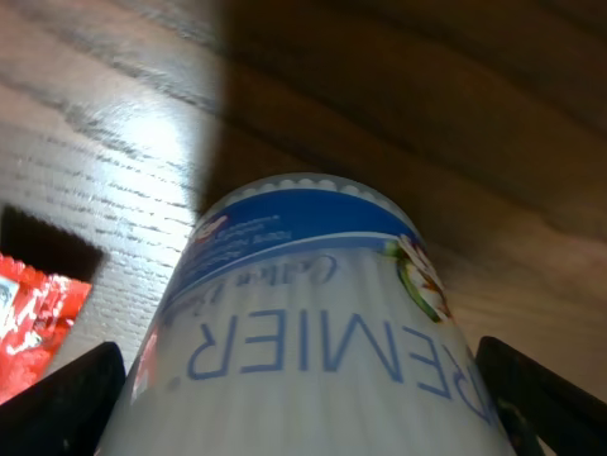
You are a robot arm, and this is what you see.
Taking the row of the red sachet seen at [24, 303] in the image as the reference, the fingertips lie below it.
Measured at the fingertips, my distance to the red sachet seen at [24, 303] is 0.082 m.
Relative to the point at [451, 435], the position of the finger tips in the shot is higher.
